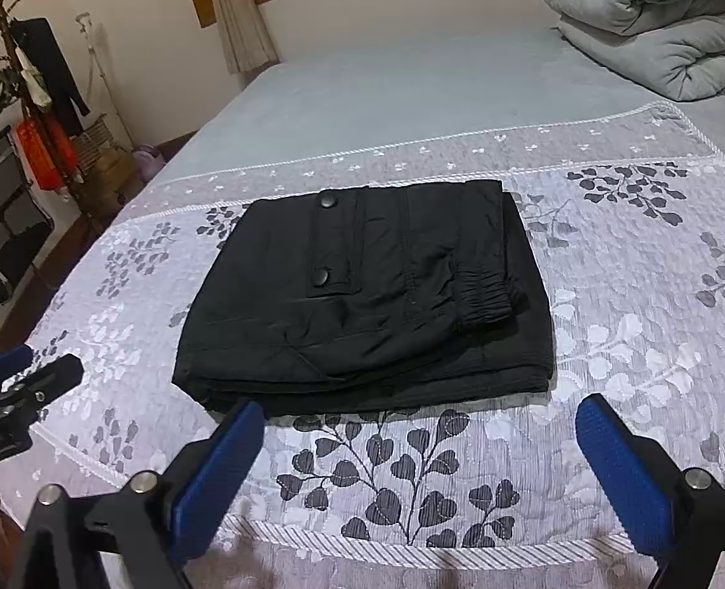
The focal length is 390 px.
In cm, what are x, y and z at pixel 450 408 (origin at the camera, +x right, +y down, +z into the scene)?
(7.0, 9.3, 30.3)

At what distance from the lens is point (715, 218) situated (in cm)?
33.3

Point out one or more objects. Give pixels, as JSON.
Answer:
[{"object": "chair", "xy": [0, 229]}]

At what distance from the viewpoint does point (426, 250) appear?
1.034ft

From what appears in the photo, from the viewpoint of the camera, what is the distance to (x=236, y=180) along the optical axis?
29.93 inches

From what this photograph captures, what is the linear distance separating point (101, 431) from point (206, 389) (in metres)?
0.214

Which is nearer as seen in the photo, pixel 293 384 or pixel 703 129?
pixel 293 384

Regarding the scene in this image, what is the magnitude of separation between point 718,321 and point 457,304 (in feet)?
0.866

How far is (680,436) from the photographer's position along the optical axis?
21.2cm

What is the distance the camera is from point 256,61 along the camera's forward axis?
1781mm

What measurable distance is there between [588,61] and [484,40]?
0.417 m

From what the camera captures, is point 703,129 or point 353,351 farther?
point 703,129

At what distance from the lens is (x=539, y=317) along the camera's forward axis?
281 millimetres

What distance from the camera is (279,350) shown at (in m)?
0.295

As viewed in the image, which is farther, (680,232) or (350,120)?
(350,120)

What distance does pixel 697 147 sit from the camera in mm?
424

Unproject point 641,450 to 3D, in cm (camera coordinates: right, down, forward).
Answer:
(6.6, 3.9, 7.2)

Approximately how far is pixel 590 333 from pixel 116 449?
0.505 metres
